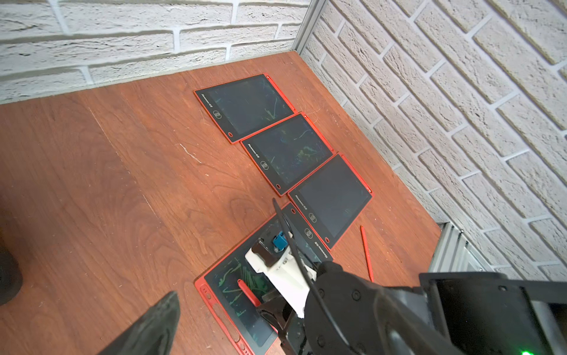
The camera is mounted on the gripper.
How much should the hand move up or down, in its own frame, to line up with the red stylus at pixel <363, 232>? The gripper should go 21.1 cm down.
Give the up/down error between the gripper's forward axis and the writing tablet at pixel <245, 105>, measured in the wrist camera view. Shift 2.8 cm up to line up.
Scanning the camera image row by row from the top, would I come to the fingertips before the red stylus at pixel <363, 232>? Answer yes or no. No.
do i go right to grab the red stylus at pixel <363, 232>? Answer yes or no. Yes
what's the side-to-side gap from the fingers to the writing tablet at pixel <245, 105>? 8.1 cm to the left, approximately.
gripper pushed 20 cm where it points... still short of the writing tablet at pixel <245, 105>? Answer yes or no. Yes
